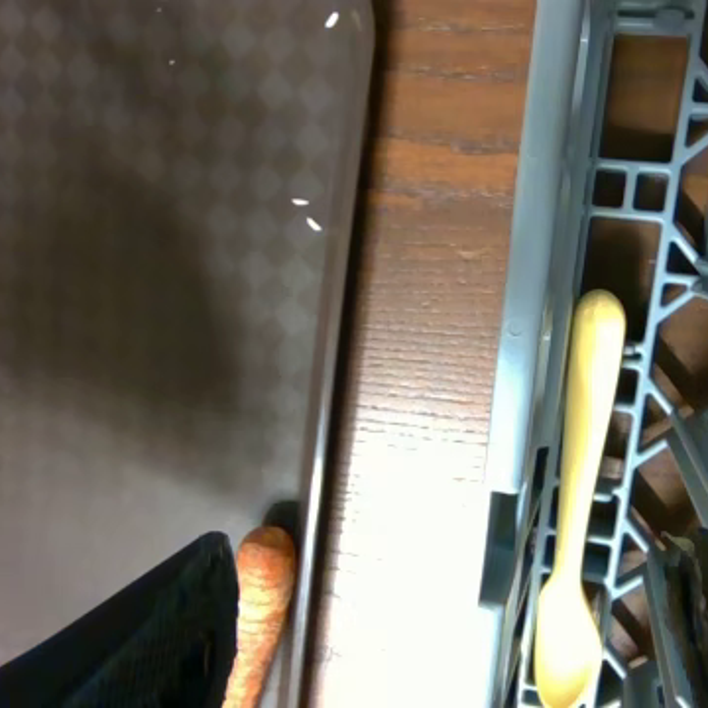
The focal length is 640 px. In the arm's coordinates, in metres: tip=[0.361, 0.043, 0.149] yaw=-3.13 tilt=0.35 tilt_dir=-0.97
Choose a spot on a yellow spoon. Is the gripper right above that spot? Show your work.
Yellow spoon: pixel (565, 642)
Where the gripper would land: (496, 464)
Error right in the image ≈ 0.017 m
Error up in the image ≈ -0.095 m
Image right, in the arm's axes = (cos(yaw), sin(yaw)) = (cos(-3.13), sin(-3.13)) = (-1.000, -0.012)
Image up, in the arm's axes = (-sin(yaw), cos(yaw)) = (0.012, -1.000)
Move = error right × image right + error up × image up = 0.017 × (-1.000, -0.012) + (-0.095) × (0.012, -1.000) = (-0.018, 0.095) m
New position = tip + move = (0.361, 0.043) + (-0.018, 0.095) = (0.343, 0.138) m
Length of the move = √((-0.018)² + 0.095²) = 0.097 m
Lined up (within 0.02 m)? 0.097 ≥ 0.02, so no
